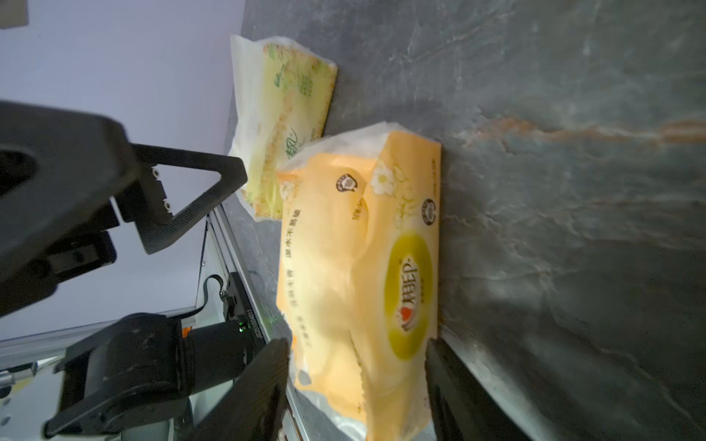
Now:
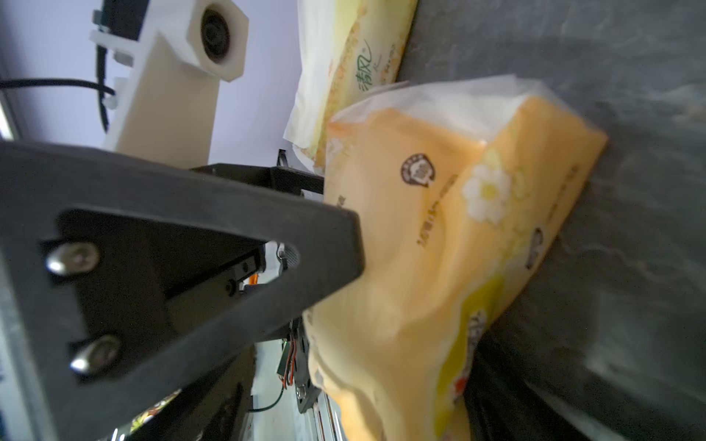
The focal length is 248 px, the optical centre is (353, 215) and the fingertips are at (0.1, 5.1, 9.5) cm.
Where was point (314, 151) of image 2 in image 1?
[255, 204]
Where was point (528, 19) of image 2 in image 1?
[397, 91]
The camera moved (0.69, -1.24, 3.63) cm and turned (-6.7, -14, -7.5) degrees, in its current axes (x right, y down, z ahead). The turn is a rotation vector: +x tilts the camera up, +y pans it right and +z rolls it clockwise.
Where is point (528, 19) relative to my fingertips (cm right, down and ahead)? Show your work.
Match in image 1: (397, 91)
Lens distortion: small, but non-square pixels can throw off triangulation
Depth by eye ≈ 8.1 cm
Right of the camera ≈ 5.8 cm
Down from the camera ≈ -6.0 cm
From the fingertips = (right, down, depth) − fingertips = (5.8, -6.0, 8.1) − (0.1, 5.1, 9.5) = (5.7, -11.1, -1.4) cm
Would the fingertips close on that exact spot? no
